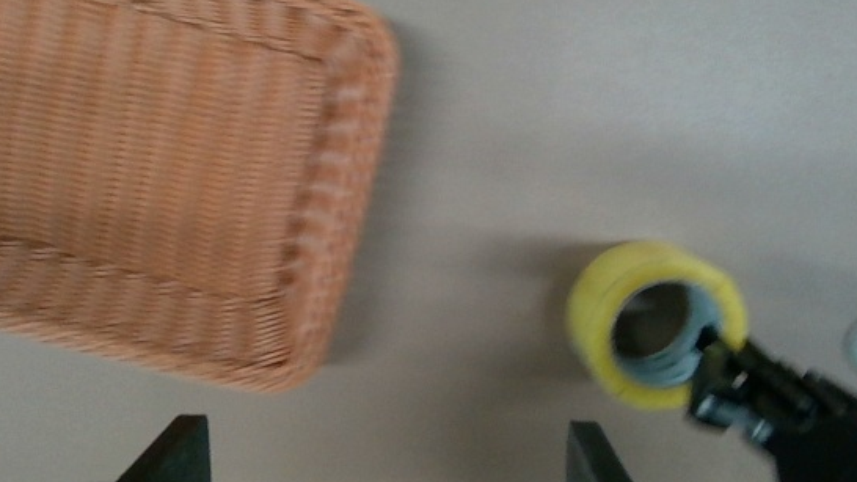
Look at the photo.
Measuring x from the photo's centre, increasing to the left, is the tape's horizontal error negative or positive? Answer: negative
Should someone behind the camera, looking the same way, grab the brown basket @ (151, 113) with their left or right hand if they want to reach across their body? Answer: right
